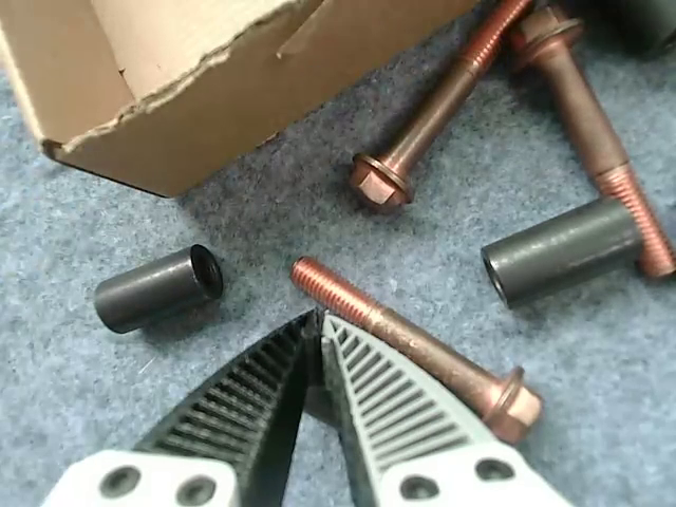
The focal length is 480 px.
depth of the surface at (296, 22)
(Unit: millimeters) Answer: 100 mm
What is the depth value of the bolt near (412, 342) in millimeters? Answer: 127 mm
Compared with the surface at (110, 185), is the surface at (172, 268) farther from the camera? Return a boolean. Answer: false
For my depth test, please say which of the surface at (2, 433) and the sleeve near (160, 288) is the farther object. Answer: the surface at (2, 433)
